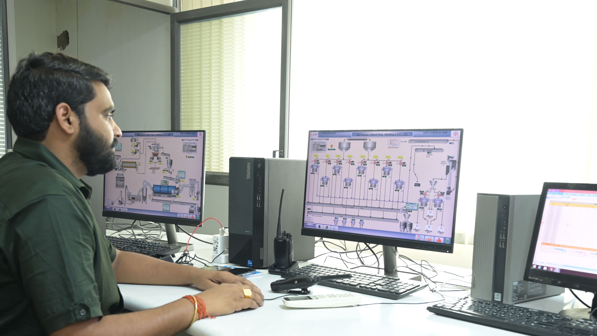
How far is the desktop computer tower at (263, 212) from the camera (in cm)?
218.4
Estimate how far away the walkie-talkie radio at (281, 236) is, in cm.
193.9
